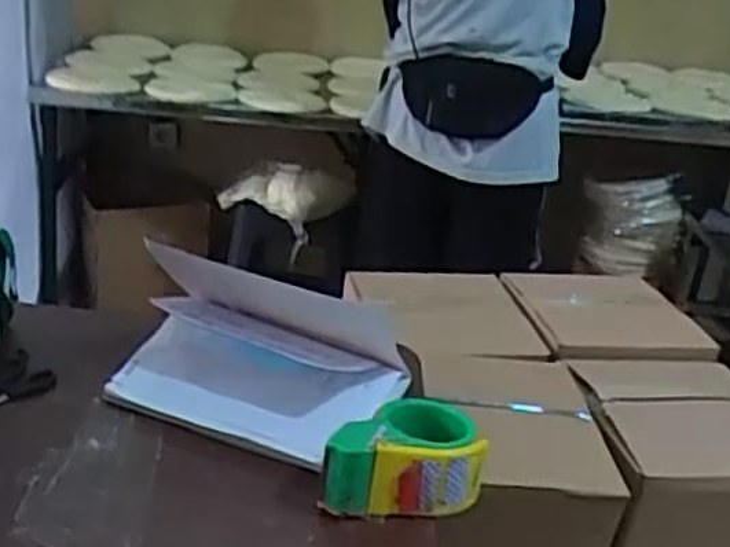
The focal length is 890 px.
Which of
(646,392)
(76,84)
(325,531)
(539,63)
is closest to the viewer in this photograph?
(325,531)

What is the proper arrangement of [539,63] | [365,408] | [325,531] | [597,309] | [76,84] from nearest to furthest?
1. [325,531]
2. [365,408]
3. [597,309]
4. [539,63]
5. [76,84]

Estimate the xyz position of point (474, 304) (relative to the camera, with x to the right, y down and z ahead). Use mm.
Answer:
(148, 42, 1206)

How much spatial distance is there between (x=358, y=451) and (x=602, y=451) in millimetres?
374

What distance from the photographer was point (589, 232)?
2.242 metres

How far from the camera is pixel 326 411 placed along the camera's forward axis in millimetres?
803

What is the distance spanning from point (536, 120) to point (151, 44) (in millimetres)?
1101

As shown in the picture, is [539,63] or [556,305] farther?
[539,63]

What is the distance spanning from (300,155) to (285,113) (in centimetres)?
19.1

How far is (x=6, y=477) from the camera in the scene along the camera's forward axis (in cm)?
70.7

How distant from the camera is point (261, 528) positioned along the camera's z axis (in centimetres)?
70.0

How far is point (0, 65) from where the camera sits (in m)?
1.743

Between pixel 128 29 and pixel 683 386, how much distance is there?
190.4 cm

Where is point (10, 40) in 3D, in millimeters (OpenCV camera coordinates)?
(-709, -466, 1756)

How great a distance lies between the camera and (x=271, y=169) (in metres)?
2.037

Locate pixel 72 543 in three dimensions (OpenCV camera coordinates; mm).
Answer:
(-218, 201, 655)

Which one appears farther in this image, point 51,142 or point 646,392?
point 51,142

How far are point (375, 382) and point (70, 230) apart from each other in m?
1.432

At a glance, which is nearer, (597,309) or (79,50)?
(597,309)

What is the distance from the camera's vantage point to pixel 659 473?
94.7cm

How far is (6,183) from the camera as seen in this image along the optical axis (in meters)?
1.816

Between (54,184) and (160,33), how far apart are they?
2.218 feet

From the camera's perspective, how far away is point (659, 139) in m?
2.094
